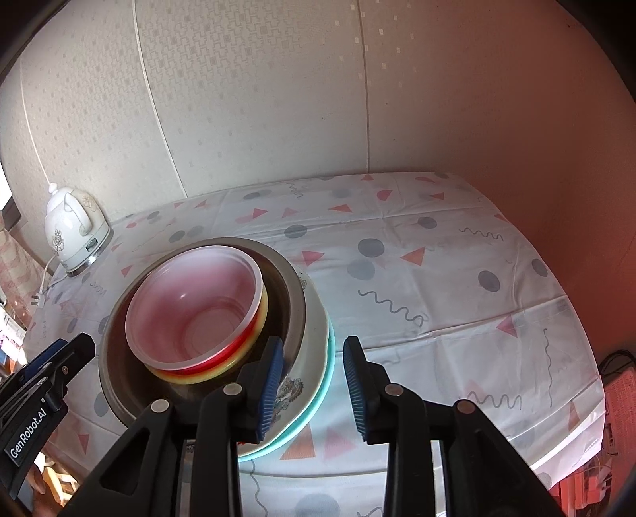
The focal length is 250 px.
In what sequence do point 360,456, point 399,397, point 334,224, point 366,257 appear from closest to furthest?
point 399,397 → point 360,456 → point 366,257 → point 334,224

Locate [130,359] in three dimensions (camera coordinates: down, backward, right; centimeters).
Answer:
(6.5, -14.7, -14.6)

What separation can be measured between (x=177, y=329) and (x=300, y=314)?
0.394 ft

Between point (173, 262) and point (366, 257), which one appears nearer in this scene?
point (173, 262)

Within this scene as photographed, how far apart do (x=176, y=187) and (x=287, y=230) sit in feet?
1.013

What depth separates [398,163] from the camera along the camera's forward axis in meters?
0.466

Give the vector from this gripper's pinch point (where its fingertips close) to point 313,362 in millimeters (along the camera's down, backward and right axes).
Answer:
(21, -31, -1)

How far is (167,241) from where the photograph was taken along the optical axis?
1.141 ft

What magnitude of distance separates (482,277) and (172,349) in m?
0.324

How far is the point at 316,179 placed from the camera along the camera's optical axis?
0.428 m

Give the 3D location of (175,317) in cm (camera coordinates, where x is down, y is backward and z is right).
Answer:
(3.5, -19.4, -12.4)

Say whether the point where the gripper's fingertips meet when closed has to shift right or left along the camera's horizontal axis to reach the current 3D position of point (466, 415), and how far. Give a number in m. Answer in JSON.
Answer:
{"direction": "right", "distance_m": 0.049}

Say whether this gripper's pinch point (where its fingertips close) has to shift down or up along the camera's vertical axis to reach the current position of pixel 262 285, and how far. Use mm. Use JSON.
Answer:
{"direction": "up", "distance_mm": 31}

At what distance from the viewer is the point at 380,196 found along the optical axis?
14.29 inches

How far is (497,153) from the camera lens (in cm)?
43.7

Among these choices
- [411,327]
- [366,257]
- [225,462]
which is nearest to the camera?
[225,462]

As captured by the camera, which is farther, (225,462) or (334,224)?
(334,224)

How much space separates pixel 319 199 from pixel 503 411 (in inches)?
14.52

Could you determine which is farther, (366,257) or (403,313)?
(366,257)

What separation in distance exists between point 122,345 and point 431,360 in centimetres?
26.0

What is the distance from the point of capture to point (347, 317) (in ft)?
0.736

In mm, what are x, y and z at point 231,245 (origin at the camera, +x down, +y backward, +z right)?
(-29, -208, -72)

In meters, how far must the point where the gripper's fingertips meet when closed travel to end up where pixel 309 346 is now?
0.042

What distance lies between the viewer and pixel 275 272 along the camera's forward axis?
184 mm

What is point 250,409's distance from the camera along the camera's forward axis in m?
0.071

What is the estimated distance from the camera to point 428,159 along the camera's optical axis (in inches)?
18.04

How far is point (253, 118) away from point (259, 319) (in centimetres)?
39.2
